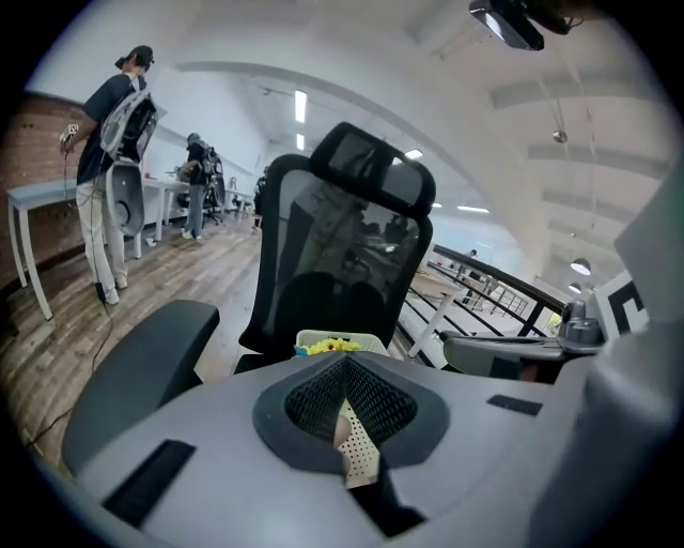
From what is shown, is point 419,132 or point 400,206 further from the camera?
point 419,132

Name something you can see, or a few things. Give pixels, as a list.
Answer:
- flowers (333, 346)

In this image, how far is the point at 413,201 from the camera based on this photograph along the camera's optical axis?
444mm

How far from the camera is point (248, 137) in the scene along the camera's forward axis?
10.108 feet

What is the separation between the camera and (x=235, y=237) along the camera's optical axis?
248.5 cm

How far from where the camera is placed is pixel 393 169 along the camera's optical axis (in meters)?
0.41

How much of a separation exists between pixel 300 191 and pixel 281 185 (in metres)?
0.05

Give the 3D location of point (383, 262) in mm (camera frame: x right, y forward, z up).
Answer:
(115, 478, 29)

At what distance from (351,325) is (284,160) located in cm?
48.7

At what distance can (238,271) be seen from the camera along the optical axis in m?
1.61

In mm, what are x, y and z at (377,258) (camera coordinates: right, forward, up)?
(97, 471, 42)

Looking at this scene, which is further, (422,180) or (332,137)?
(422,180)

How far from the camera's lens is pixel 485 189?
1860 mm

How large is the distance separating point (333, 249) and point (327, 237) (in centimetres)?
3.7

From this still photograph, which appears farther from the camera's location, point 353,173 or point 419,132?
point 419,132

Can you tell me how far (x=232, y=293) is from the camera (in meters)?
1.25

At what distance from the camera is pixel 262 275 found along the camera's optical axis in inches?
13.95

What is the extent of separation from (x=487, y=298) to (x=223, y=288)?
2.23 m
